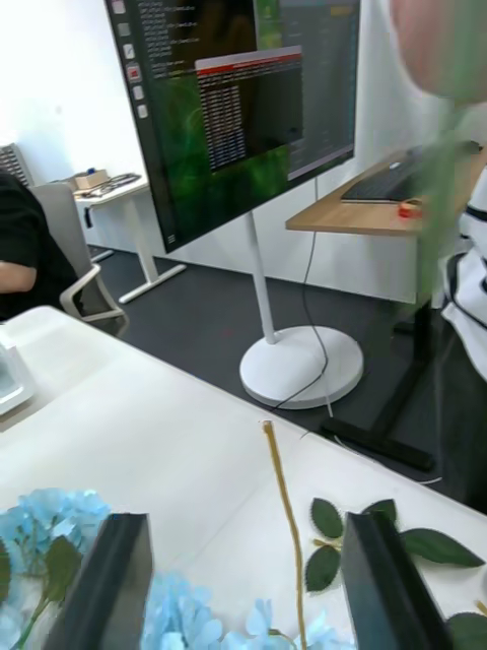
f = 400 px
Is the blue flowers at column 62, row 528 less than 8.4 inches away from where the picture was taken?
No.
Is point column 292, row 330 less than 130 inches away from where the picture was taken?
Yes.
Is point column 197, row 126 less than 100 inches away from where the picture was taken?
Yes.
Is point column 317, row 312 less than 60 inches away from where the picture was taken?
No.
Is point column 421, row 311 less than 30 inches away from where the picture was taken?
No.
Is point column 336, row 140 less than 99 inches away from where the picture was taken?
Yes.
